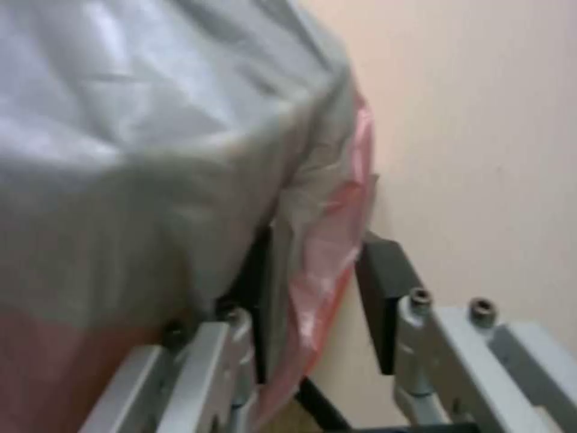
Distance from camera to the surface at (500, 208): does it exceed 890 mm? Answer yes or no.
No

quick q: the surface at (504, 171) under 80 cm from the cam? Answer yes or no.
Yes

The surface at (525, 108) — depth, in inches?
19 in

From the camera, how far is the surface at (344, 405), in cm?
66 cm

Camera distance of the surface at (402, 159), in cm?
57 cm

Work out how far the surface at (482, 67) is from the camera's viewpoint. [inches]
20 in

